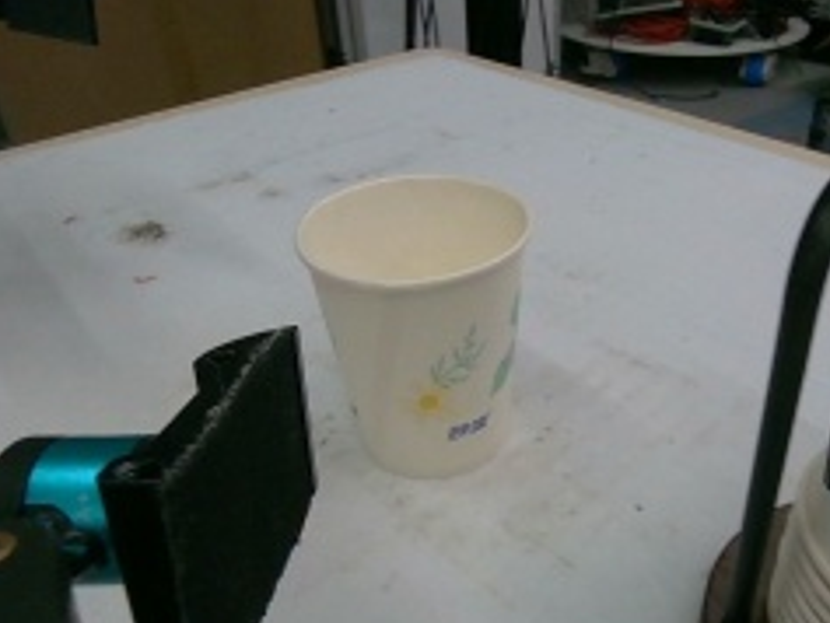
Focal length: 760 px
Query: How broad is the cup at <422, 320>? Use cm.
Result: 5.8 cm
Query: Estimate how far from the lens the cup at <422, 320> is. Use cm.
Result: 21.3 cm
Query: Actual length of the cup at <422, 320>, please. Use cm.
Result: 9.7 cm
